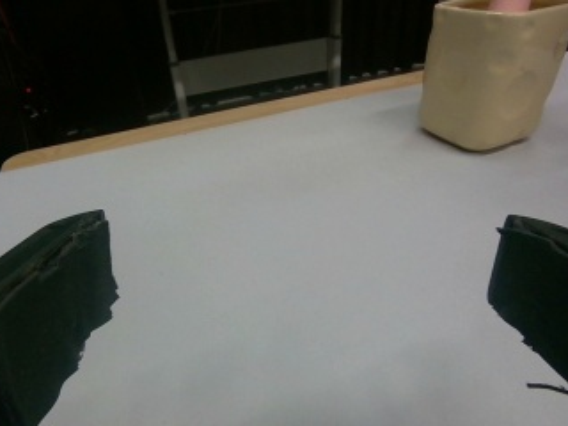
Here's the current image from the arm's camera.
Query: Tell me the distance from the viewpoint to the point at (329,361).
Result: 18.3 cm, roughly.
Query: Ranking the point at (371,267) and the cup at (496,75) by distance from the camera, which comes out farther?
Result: That's the cup at (496,75).
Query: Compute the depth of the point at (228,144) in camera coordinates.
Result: Maybe 38.3 cm.
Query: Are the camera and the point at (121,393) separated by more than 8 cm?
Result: Yes.
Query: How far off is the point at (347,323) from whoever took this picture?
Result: Maybe 20.0 cm.
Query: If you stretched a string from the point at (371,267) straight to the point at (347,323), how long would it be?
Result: About 4.6 cm.
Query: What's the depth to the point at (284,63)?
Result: It's about 177.4 cm away.
